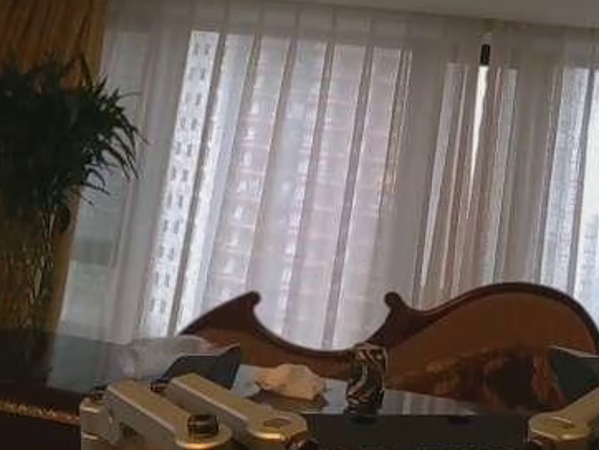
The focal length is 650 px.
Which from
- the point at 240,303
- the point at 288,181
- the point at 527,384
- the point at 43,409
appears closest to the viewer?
the point at 43,409

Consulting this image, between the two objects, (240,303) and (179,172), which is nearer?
(240,303)

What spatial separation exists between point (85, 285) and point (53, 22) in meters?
1.355

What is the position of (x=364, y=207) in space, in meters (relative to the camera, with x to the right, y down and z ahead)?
(0.324, -0.085, 3.143)

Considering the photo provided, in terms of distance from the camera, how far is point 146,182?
3.405 m

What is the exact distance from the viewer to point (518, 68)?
10.117ft

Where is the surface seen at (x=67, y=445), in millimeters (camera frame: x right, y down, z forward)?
(-294, 283, 865)

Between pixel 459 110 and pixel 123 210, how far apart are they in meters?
1.777

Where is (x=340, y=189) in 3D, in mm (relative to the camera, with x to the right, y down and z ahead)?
(206, -175, 3176)

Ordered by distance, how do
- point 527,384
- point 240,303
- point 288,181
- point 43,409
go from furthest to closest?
1. point 288,181
2. point 240,303
3. point 527,384
4. point 43,409

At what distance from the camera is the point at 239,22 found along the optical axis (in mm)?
3370

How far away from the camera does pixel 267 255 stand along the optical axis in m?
3.220

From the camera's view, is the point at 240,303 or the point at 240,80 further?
the point at 240,80

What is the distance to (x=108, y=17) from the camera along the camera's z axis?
3.537 meters

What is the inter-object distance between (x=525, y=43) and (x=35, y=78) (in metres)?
2.220

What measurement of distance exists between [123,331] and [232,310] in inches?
34.27

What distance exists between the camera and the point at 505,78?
10.149 ft

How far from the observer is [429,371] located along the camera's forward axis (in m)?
2.206

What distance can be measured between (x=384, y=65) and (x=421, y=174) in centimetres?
58.2

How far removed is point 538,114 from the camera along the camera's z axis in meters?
3.044

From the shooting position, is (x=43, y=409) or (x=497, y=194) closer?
(x=43, y=409)

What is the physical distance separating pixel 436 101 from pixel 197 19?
1322 mm

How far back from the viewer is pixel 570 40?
3039 mm
